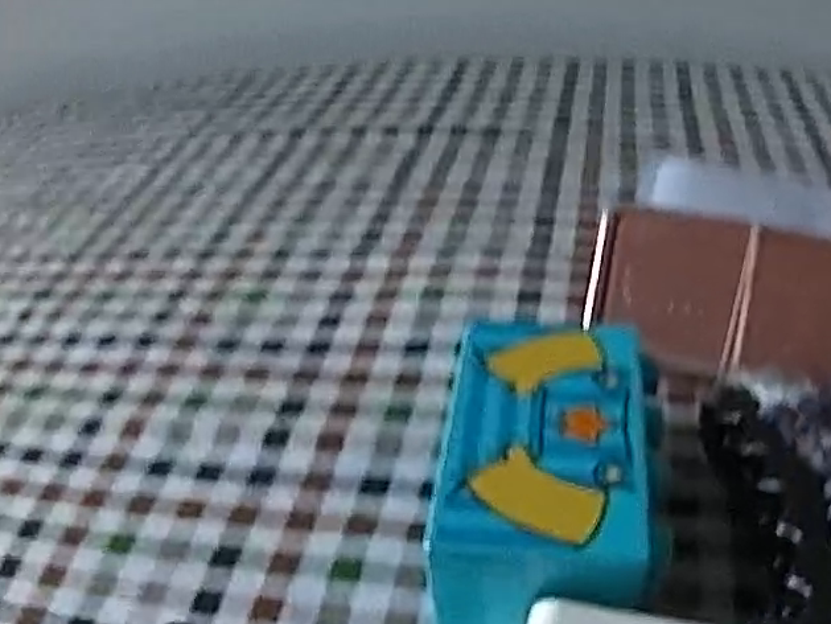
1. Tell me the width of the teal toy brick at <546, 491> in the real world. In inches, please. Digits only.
1.5
